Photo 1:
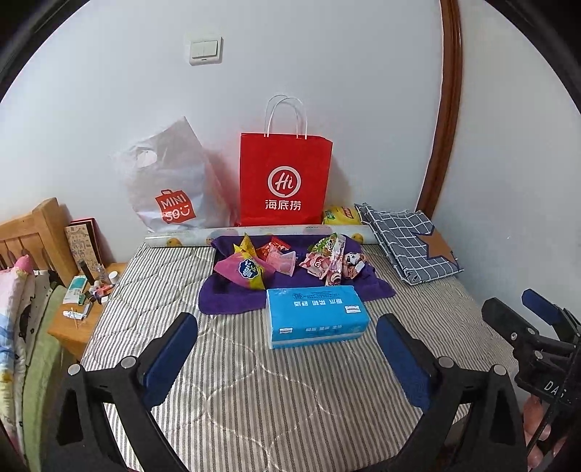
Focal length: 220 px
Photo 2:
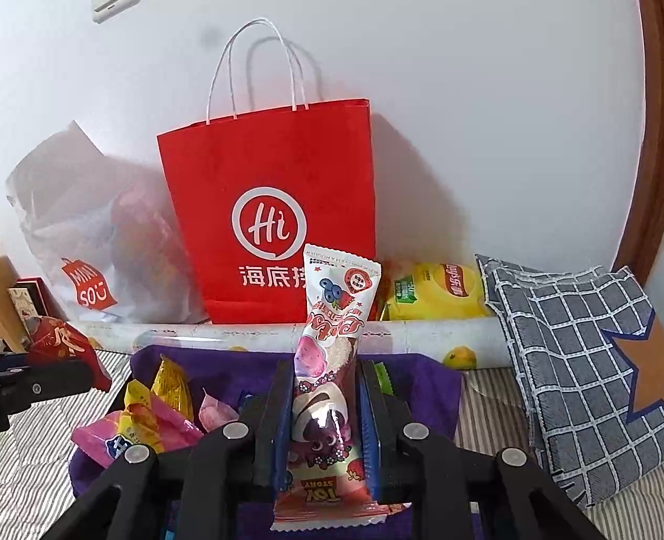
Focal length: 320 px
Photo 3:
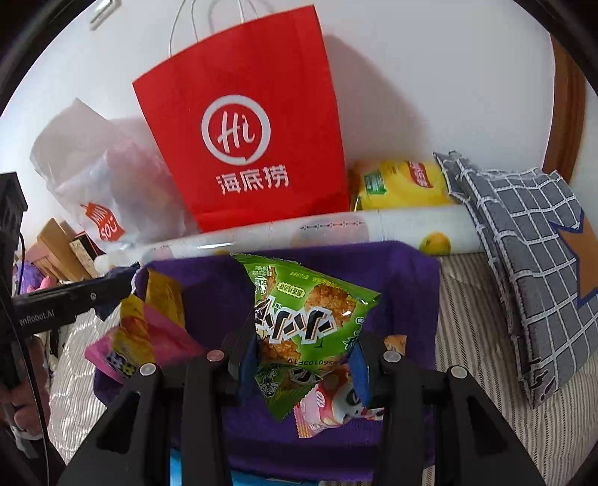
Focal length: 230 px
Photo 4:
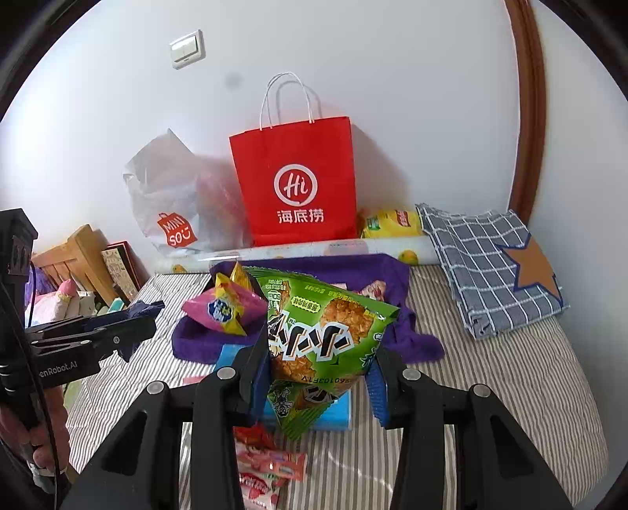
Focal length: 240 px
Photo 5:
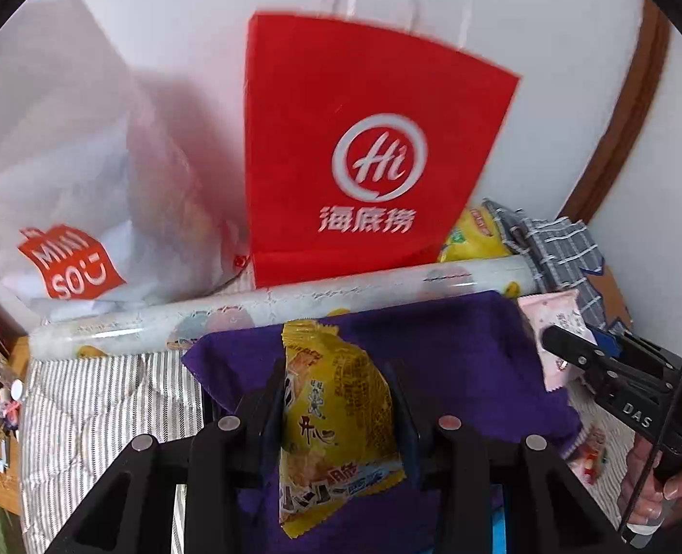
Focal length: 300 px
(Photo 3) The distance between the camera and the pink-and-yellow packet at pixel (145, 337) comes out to 0.17 meters.
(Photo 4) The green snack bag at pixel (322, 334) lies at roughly 0.08 meters from the camera.
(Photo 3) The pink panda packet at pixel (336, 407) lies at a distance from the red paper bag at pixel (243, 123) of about 0.26 meters.
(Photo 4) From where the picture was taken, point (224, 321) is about 0.32 meters away.
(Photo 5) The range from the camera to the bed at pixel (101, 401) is 0.19 meters.
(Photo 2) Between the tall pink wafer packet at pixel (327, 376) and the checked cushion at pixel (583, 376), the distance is 0.32 meters.
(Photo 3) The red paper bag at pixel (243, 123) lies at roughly 0.21 meters from the camera.
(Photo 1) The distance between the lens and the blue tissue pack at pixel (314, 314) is 0.32 meters.
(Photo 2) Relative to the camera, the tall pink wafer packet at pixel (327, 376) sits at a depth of 0.11 meters.
